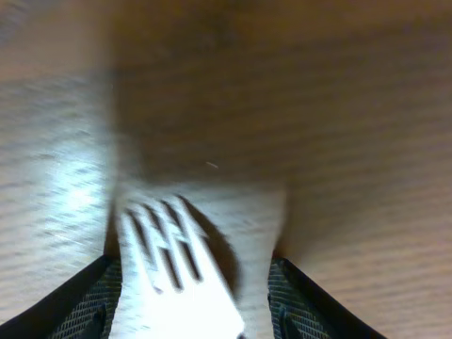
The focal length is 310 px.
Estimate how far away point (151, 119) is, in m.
0.07
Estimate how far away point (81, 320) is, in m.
0.07
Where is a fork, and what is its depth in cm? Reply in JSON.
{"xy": [190, 306], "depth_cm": 10.1}
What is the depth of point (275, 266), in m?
0.09
